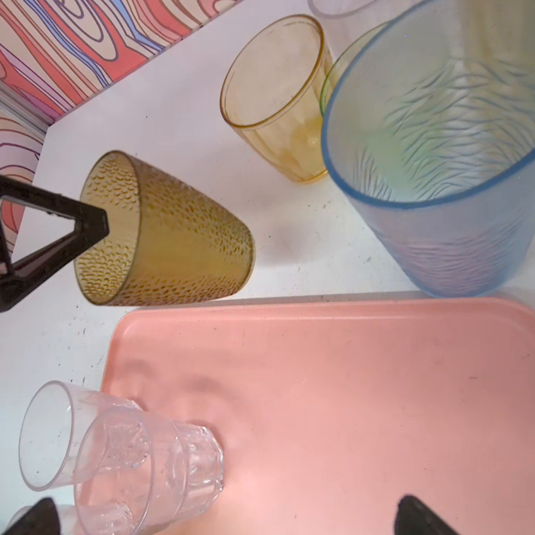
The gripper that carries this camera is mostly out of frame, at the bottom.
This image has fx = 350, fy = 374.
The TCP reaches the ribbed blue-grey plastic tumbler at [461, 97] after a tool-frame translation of 10.8 cm right, 9.9 cm up and 12.6 cm forward.
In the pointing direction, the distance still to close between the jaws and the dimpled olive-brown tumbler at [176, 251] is 13.7 cm.
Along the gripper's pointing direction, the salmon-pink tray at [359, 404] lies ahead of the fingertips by 13.4 cm.
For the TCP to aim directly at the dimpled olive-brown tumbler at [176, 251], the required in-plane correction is 3.0 cm left and 2.7 cm up.
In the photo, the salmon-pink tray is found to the right of the gripper.
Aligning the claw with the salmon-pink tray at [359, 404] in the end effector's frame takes 9.3 cm right and 7.5 cm down.
